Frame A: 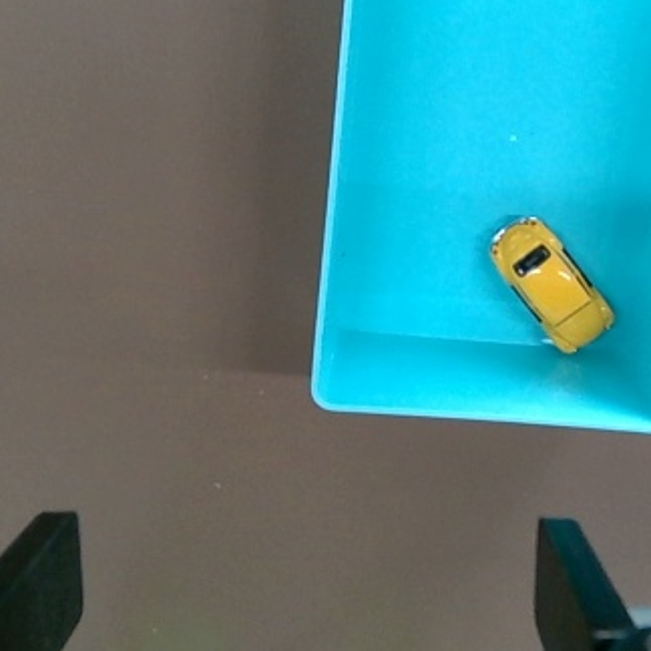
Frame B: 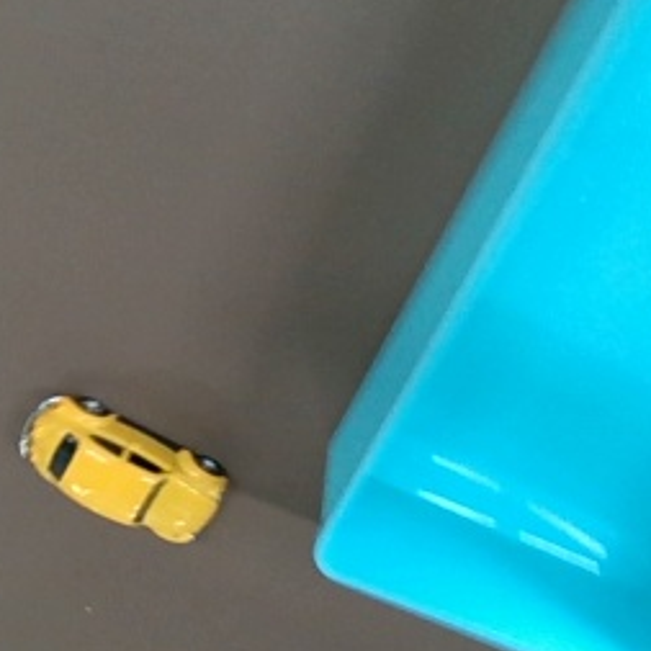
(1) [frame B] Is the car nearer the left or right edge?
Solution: left
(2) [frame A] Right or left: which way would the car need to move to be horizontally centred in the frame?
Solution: left
